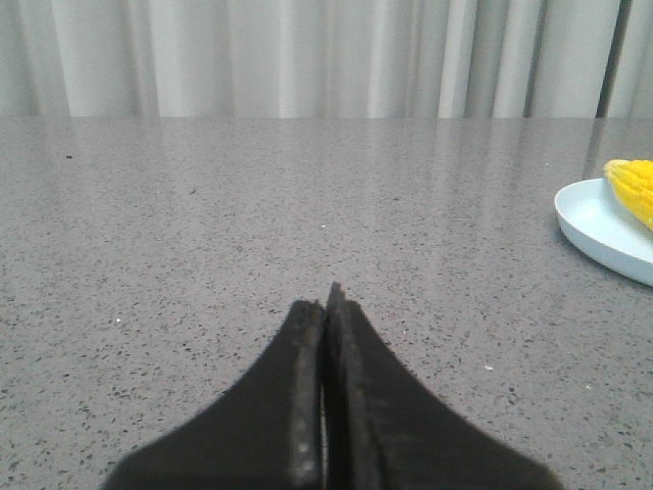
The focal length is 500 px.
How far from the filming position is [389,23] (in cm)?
69.7

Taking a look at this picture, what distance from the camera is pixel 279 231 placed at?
0.374 m

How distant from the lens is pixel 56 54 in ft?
2.293

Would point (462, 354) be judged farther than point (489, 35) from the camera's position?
No

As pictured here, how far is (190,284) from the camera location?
30.2 cm

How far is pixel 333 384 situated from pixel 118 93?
732mm

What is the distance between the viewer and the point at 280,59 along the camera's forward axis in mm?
711

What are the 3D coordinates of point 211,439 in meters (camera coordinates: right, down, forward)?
(-0.015, 0.027, 0.064)

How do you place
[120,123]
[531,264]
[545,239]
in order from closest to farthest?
[531,264]
[545,239]
[120,123]

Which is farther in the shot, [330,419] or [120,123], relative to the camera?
[120,123]

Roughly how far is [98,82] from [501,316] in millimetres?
656

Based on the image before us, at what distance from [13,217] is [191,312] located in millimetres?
209

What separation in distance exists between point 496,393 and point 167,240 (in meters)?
0.239

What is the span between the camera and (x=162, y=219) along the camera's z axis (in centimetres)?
39.0

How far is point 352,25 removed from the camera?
706 mm

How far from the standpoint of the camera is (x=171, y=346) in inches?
9.80

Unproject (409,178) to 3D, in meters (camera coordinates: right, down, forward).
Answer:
(0.081, -0.043, 0.490)

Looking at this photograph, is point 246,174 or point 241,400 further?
point 246,174

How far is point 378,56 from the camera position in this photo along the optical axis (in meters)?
0.714

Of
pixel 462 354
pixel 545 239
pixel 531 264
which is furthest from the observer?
pixel 545 239

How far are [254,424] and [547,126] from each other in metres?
0.724

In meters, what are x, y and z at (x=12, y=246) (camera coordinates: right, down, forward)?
(-0.215, 0.017, 0.346)

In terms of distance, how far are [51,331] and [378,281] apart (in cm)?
18.1
